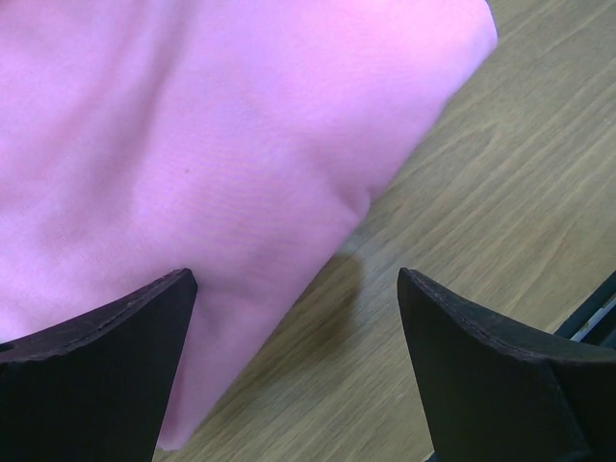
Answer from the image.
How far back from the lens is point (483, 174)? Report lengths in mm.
Looks like 189 millimeters.

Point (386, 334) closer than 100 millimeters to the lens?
No.

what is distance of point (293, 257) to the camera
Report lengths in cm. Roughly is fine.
The depth is 15 centimeters.

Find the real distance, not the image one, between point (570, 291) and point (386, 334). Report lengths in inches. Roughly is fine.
Best guess: 4 inches.

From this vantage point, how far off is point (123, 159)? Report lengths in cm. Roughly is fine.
Close to 14 centimeters.

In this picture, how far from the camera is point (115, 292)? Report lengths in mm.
Looks like 136 millimeters.

